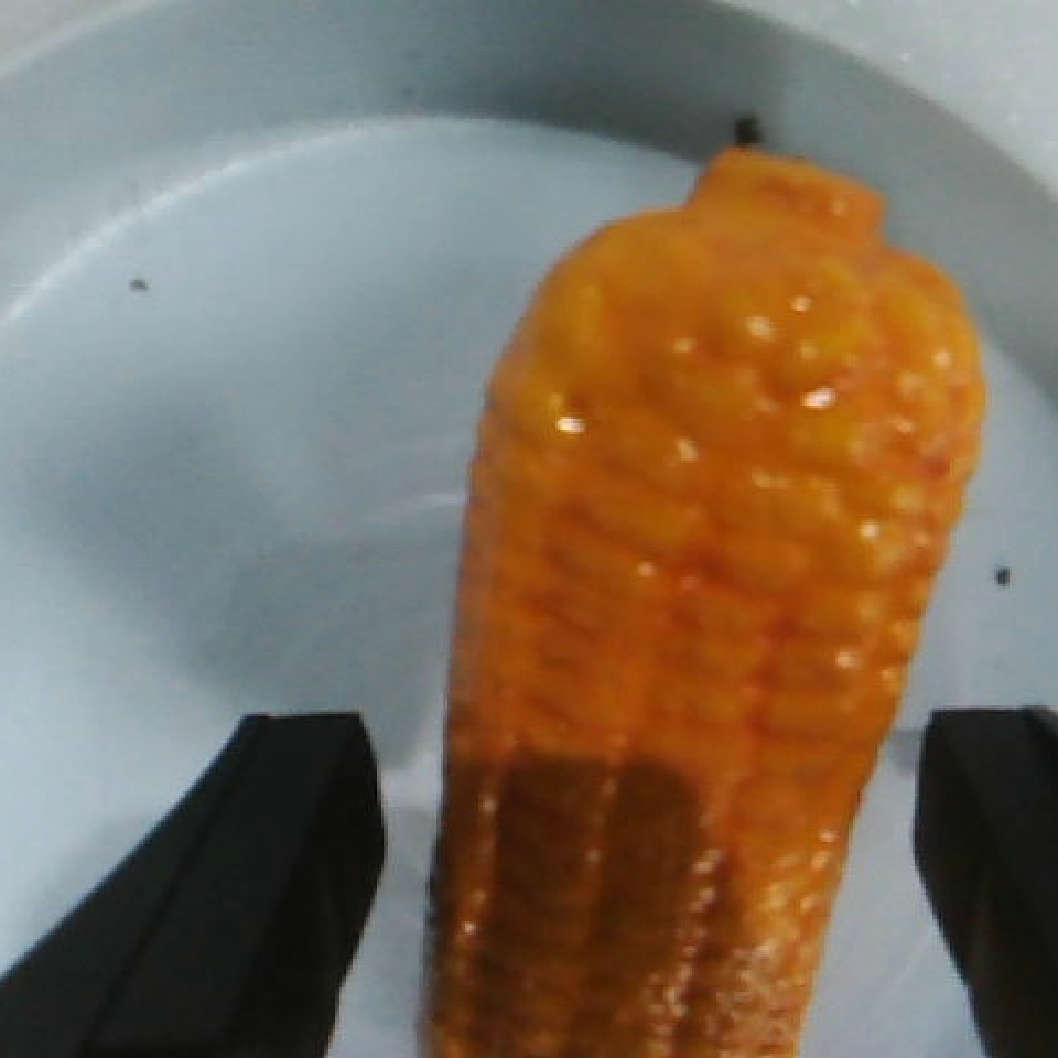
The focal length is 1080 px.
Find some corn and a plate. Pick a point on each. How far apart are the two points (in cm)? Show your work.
Corn: pixel (724, 463), depth: about 8.9 cm
Plate: pixel (243, 241), depth: about 12.3 cm
Difference across the image: about 5.7 cm
Depth difference = 12.3 - 8.9 = 3.4 cm
Total distance = sqrt(difference across the image^2 + depth difference^2) = sqrt(5.7^2 + 3.4^2) = 6.6 cm
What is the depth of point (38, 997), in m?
0.073
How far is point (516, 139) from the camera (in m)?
0.120
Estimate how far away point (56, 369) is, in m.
0.126
